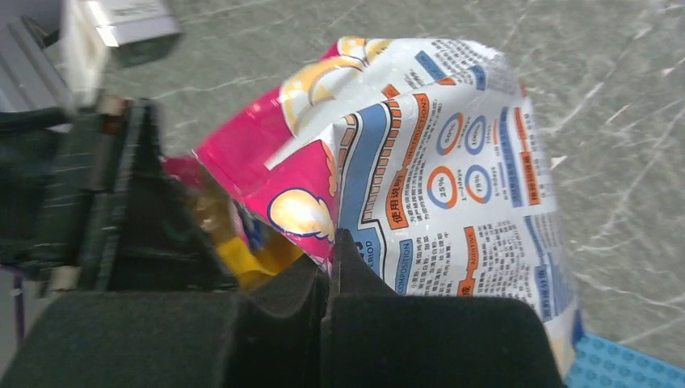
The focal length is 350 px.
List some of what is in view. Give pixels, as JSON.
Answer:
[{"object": "pouch", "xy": [243, 257]}]

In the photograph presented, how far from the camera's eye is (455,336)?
31mm

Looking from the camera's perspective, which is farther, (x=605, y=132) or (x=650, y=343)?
(x=605, y=132)

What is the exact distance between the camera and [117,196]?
0.163 m

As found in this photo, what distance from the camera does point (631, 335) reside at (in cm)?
38.6

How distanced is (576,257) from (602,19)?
0.316 meters

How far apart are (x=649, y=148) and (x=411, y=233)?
426 millimetres

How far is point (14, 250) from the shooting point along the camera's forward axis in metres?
0.156

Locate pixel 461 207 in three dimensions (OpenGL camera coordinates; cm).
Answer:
(6.2, -0.8, -19.3)

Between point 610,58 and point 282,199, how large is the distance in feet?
1.703

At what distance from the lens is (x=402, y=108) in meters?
0.161

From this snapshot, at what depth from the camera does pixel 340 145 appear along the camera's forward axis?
14.4 centimetres

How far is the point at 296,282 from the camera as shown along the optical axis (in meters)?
0.088

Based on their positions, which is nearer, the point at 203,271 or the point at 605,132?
the point at 203,271

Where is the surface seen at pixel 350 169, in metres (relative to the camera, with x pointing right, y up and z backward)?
(0.001, 0.010, -0.153)

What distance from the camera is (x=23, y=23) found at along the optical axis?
439 millimetres

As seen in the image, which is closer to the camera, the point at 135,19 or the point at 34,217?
the point at 34,217

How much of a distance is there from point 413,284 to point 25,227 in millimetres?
180
